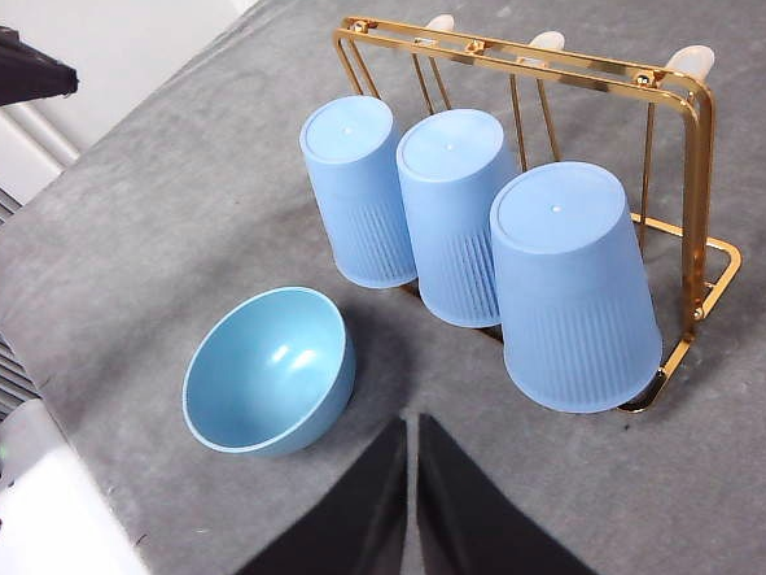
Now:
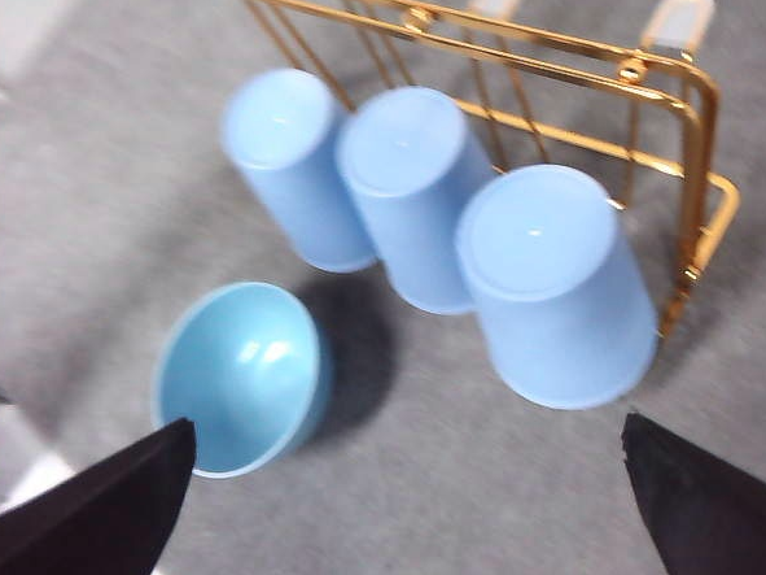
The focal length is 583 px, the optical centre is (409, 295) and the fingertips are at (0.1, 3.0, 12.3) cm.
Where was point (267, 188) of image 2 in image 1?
[327, 188]
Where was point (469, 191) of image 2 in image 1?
[503, 183]
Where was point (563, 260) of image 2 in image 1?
[578, 226]
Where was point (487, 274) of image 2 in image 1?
[514, 235]
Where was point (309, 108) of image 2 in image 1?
[372, 121]
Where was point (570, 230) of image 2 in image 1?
[586, 205]
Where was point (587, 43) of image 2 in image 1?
[609, 61]
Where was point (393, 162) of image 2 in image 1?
[440, 158]
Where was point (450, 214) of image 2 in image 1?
[484, 207]
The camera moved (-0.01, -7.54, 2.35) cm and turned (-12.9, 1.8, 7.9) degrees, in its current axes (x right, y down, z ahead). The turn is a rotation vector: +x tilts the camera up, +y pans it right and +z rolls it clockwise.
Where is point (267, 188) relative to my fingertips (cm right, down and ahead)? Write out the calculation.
In image 1: (327, 188)
Lens distortion: small
With the camera's turn undone = (327, 188) rotated by (12.9, -1.8, -7.9) degrees = (277, 58)
Disparity in y = 58 - 188 = -130 px
Pixels from centre = 58 - 295 = -237 px
Depth = (focal length * move down - pixels from centre * move ahead) / disparity = (583 * (-7.54) - (-237) * 2.35) / (-130) = (-4395.82 - (-556.95)) / (-130) = -3838.87 / (-130) = 29.5 cm
Right of the camera = (x - centre x) * depth / focal length = (267 - 409) * 29.5 / 583 = -7.2 cm
Down from the camera = (y - centre y) * depth / focal length = (188 - 295) * 29.5 / 583 = -5.4 cm
From the fingertips = (right, down, depth) - fingertips = (-7.2, -5.4, 29.5) - (0.1, 3.0, 12.3) = (-7.3, -8.4, 17.2) cm
If I closed now, would that point be between the fingertips? no
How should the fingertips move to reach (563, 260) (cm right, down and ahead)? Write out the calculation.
In image 1: (578, 226)
Lens distortion: small
With the camera's turn undone = (578, 226) rotated by (12.9, -1.8, -7.9) degrees = (547, 65)
Disparity in y = 65 - 260 = -195 px
Pixels from centre = 65 - 295 = -230 px
Depth = (focal length * move down - pixels from centre * move ahead) / disparity = (583 * (-7.54) - (-230) * 2.35) / (-195) = (-4395.82 - (-540.5)) / (-195) = -3855.32 / (-195) = 19.8 cm
Right of the camera = (x - centre x) * depth / focal length = (563 - 409) * 19.8 / 583 = 5.2 cm
Down from the camera = (y - centre y) * depth / focal length = (260 - 295) * 19.8 / 583 = -1.2 cm
From the fingertips = (right, down, depth) - fingertips = (5.2, -1.2, 19.8) - (0.1, 3.0, 12.3) = (5.1, -4.2, 7.5) cm
If I closed now, would that point be between the fingertips? no
